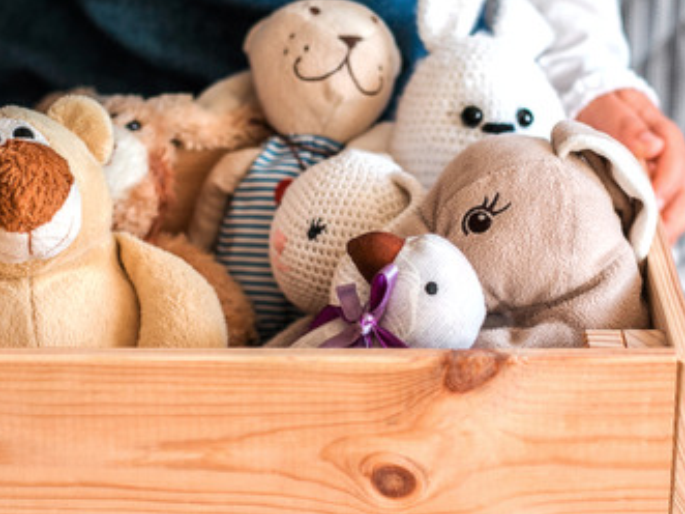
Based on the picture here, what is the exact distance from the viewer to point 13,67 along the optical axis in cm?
106

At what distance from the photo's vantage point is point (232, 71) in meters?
1.05

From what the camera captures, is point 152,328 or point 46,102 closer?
point 152,328

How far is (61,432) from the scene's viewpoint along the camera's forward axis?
649mm

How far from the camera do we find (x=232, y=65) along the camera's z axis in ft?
3.44

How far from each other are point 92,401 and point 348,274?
16 cm

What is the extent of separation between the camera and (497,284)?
0.74m

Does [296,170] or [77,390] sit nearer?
[77,390]

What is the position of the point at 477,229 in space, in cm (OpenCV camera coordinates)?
(7, -1, 75)

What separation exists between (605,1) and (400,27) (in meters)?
0.17

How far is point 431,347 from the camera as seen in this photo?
70cm

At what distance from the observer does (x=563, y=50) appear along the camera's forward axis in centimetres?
106

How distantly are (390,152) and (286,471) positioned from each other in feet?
0.96

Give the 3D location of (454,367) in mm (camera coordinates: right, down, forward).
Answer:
(48, 48, 635)

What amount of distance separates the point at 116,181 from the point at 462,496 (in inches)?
12.6

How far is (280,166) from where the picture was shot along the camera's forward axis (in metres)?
0.90

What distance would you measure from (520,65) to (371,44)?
10 cm

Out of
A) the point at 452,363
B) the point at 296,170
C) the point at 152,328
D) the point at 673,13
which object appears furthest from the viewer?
the point at 673,13

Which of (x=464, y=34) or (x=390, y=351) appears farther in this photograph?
(x=464, y=34)

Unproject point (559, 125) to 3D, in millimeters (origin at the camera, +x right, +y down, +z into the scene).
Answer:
(112, -68, 767)

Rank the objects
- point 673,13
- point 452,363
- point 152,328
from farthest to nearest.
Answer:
point 673,13 > point 152,328 > point 452,363

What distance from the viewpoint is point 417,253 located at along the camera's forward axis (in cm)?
71

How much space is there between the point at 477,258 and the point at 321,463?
147mm
